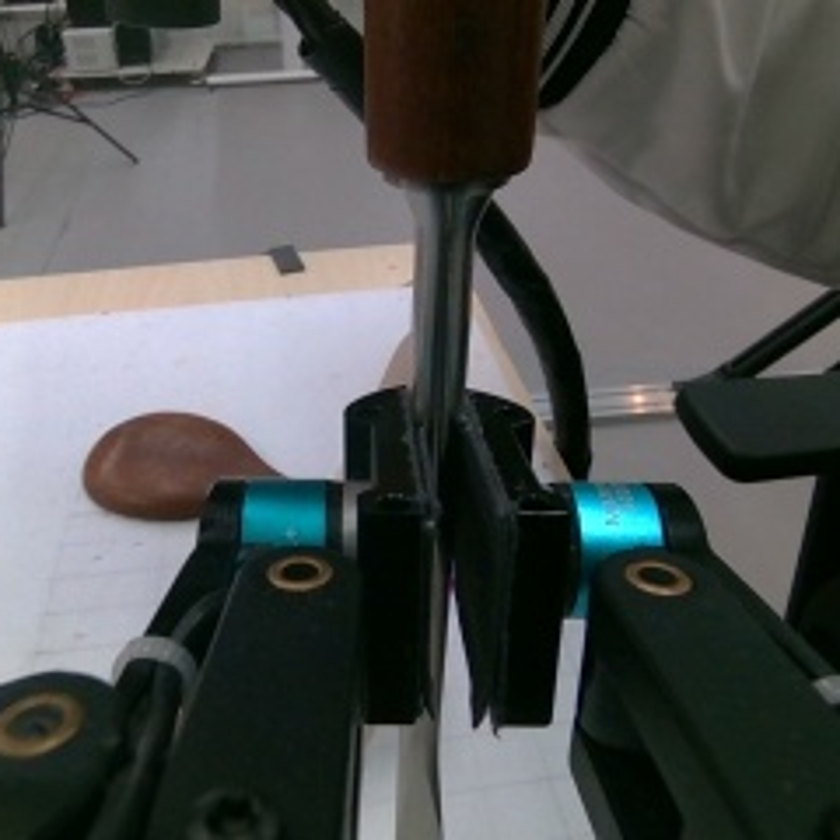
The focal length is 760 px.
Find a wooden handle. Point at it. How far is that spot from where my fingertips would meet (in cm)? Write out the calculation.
Where the fingertips would meet: at (422, 468), depth ≈ 11.4 cm
Wooden handle: at (453, 47), depth ≈ 7.9 cm
Ahead = object depth − fingertip depth = 7.9 − 11.4 = -3.5 cm
Right of the fingertips ≈ 0.0 cm
Down from the fingertips ≈ -4.6 cm
Total distance = √(ahead² + right² + down²) = √((-3.5)² + 0.0² + (-4.6)²) = 5.8 cm
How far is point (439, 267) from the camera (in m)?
0.091
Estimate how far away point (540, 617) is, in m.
0.081
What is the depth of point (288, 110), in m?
2.991
